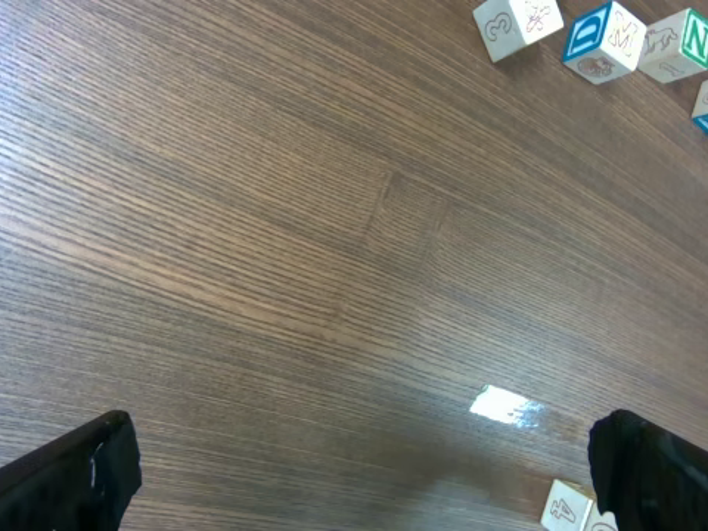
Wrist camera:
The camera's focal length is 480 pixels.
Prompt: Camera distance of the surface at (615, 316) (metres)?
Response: 0.314 metres.

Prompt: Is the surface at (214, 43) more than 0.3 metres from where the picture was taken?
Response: No.

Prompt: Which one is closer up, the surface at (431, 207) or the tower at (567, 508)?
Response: The surface at (431, 207).

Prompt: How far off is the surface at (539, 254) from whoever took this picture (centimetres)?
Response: 28.7 centimetres.

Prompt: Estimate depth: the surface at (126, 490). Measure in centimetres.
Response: 9.3 centimetres.

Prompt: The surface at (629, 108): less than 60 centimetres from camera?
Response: Yes.

